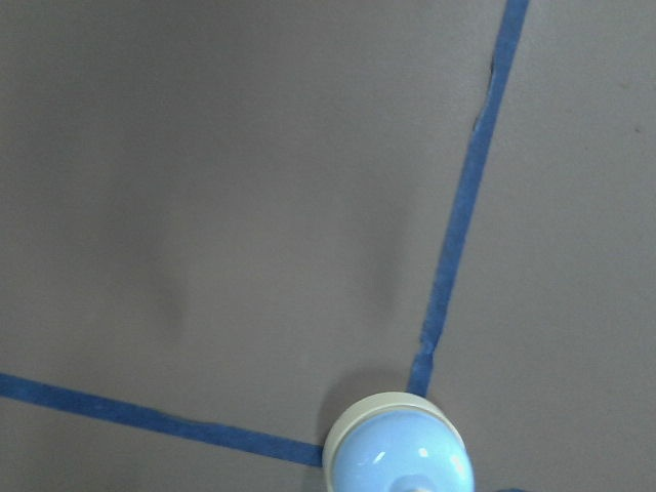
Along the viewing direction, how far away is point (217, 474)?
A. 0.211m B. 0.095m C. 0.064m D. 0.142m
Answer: A
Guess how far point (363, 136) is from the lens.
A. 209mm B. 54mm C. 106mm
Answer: A
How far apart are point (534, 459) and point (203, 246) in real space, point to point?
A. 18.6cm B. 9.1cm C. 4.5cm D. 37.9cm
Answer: A
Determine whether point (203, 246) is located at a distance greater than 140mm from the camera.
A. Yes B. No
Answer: A
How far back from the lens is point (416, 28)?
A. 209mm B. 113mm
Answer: A
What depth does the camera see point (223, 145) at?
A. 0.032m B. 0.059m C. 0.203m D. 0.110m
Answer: C
